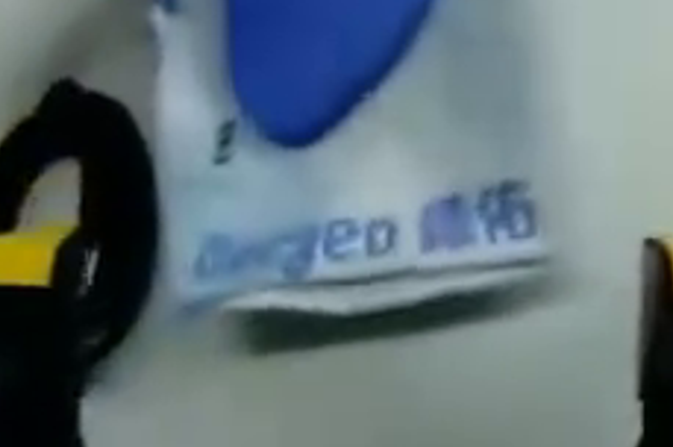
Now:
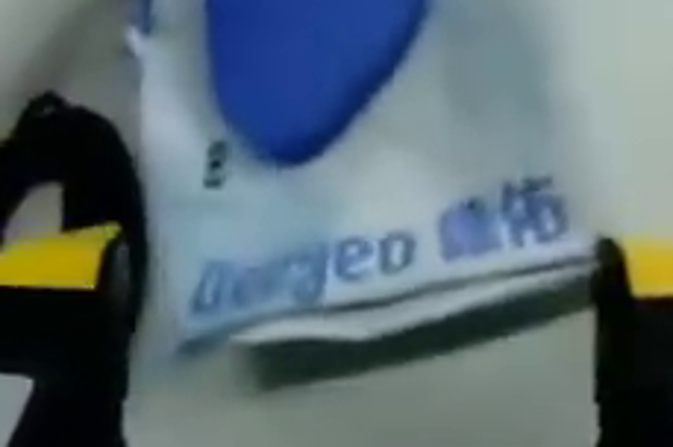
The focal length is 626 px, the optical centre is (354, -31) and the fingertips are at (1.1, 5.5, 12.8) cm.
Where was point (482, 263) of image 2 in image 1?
[457, 256]
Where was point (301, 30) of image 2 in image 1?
[312, 25]
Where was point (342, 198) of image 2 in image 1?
[337, 183]
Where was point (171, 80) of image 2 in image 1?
[189, 61]
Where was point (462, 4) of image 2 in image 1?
[461, 18]
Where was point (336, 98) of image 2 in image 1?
[338, 92]
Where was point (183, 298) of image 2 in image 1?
[186, 266]
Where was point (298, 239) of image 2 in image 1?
[293, 218]
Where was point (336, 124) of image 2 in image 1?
[339, 112]
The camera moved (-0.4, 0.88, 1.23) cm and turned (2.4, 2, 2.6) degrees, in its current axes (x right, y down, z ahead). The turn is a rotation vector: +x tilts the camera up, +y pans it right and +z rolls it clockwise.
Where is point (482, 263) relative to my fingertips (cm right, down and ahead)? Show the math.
Match in image 1: (457, 256)
Lens distortion: noticeable, but triangulation still works here
Corrected for the turn = (457, 256) rotated by (-2.4, -2, -2.6) degrees = (450, 282)
Parallax in x = 450 − 482 = -32 px
Pixels from centre = 450 − 354 = 96 px
Depth = (focal length × move right − pixels from centre × move ahead) ÷ parallax = (626 × (-0.4) − 96 × 1.23) ÷ (-32) = (-250.4 − 118.08) ÷ (-32) = -368.48 ÷ (-32) = 11.5 cm
Right of the camera ≈ 2.6 cm
Down from the camera ≈ 6.0 cm
From the fingertips = (right, down, depth) − fingertips = (2.6, 6.0, 11.5) − (1.1, 5.5, 12.8) = (1.5, 0.5, -1.3) cm
Between the fingers? yes
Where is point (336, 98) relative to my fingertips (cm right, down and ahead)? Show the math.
Match in image 1: (338, 92)
Lens distortion: small
Corrected for the turn = (338, 92) rotated by (-2.4, -2, -2.6) degrees = (322, 121)
Parallax in y = 121 − 98 = 23 px
Pixels from centre = 121 − (-31) = 152 px
Depth = (focal length × move down − pixels from centre × move ahead) ÷ parallax = (626 × 0.88 − 152 × 1.23) ÷ 23 = (550.88 − 186.96) ÷ 23 = 363.92 ÷ 23 = 15.8 cm
Right of the camera = (x − centre x) × depth ÷ focal length = (336 − 354) × 15.8 ÷ 626 = -0.5 cm
Down from the camera = (y − centre y) × depth ÷ focal length = (98 − (-31)) × 15.8 ÷ 626 = 3.3 cm
From the fingertips = (right, down, depth) − fingertips = (-0.5, 3.3, 15.8) − (1.1, 5.5, 12.8) = (-1.6, -2.2, 3.0) cm
Between the fingers? no
